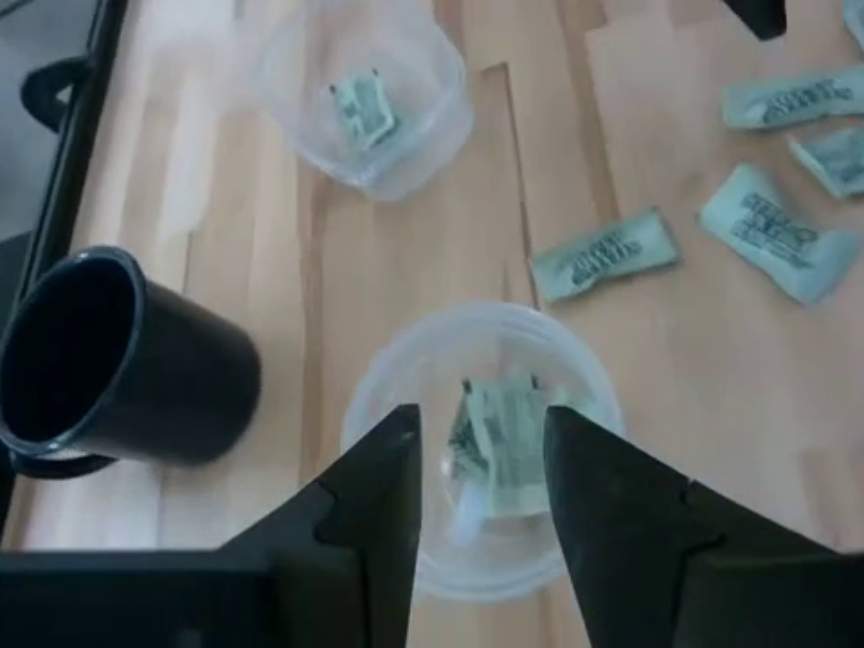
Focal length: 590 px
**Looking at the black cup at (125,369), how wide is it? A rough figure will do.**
Close to 12 centimetres.

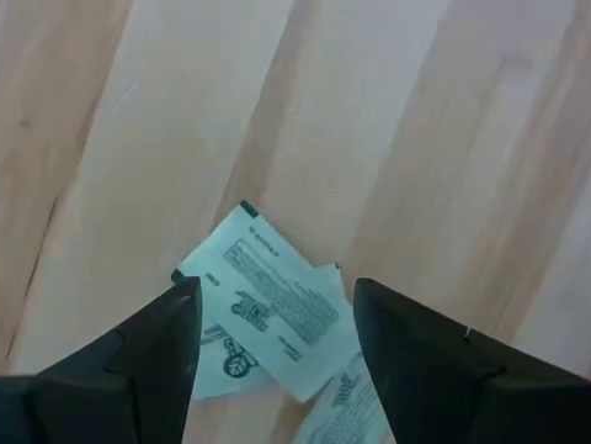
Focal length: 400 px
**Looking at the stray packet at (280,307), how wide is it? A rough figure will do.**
Close to 4 centimetres.

